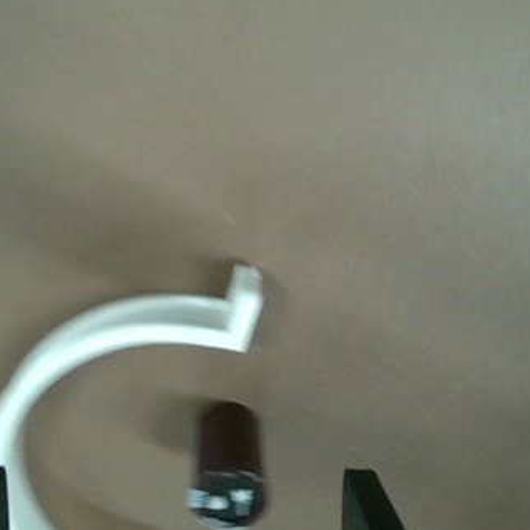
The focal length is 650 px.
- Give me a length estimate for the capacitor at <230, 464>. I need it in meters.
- 0.053 m
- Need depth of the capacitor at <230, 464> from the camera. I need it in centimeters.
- 25.1 cm
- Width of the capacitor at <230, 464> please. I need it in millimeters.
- 26 mm
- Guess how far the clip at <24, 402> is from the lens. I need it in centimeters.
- 25.3 cm
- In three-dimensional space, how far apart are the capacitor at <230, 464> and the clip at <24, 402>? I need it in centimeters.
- 8.4 cm
